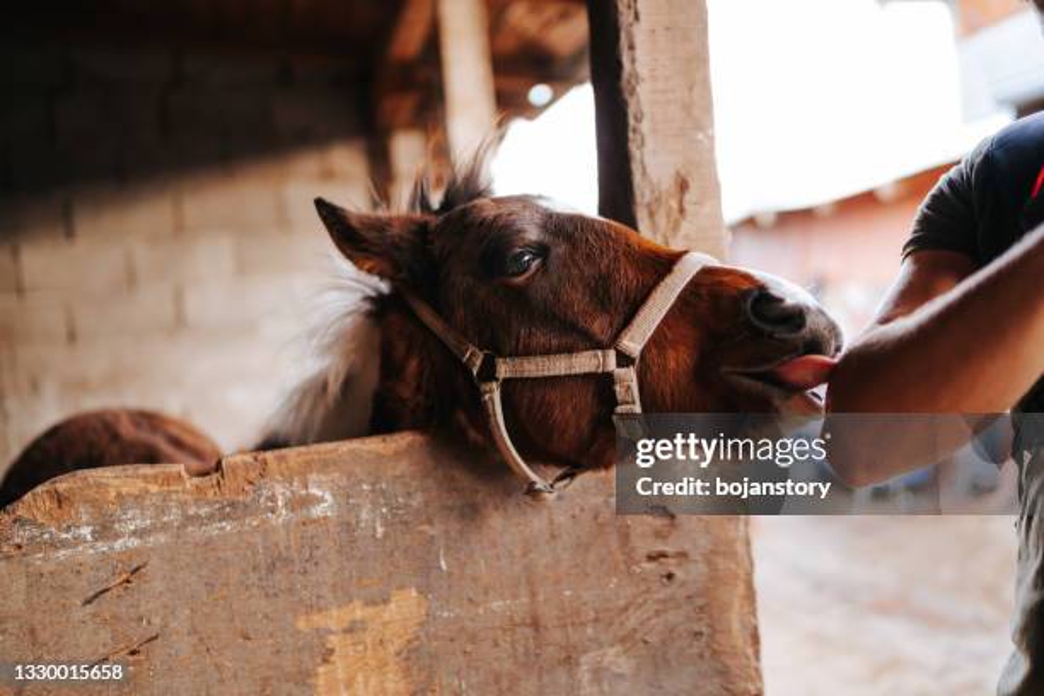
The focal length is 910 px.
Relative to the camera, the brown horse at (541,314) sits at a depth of 100.4cm.
